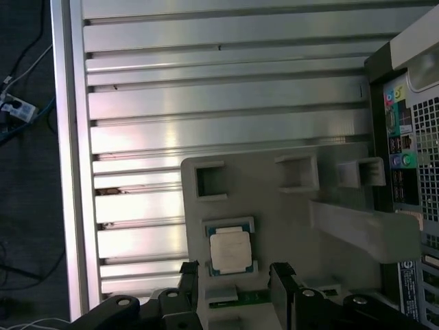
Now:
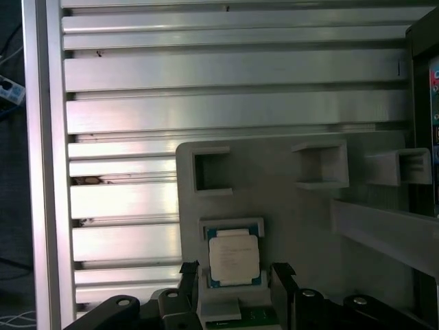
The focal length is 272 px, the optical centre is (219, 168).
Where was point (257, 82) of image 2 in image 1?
[245, 106]
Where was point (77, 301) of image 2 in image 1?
[102, 291]
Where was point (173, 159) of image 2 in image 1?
[179, 172]
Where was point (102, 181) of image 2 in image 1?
[120, 192]
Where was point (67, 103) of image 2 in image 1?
[91, 129]
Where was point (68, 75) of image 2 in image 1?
[92, 106]
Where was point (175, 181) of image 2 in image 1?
[180, 189]
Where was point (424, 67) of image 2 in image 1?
[379, 91]
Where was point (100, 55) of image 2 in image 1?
[116, 89]
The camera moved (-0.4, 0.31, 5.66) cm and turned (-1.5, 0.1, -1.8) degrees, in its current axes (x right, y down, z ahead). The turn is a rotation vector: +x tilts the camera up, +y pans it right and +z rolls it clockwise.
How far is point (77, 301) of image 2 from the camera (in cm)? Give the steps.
Match in image 1: (102, 291)
Lens distortion: small
Corrected for the turn = (102, 291) rotated by (1.5, -0.1, 1.8) degrees = (99, 279)
Disparity in x = 99 - 77 = 22 px
Pixels from centre = 99 - 219 = -120 px
Depth = (focal length · move right - pixels from centre · move ahead) / disparity = (272 · (-0.4) - (-120) · 5.66) / 22 = (-108.8 - (-679.2)) / 22 = 570.4 / 22 = 25.9 cm
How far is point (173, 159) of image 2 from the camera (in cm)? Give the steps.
Match in image 1: (179, 172)
Lens distortion: small
Corrected for the turn = (179, 172) rotated by (1.5, -0.1, 1.8) degrees = (179, 164)
Disparity in x = 179 - 173 = 6 px, too small to triangulate
Estimated depth ≈ 25.6 cm
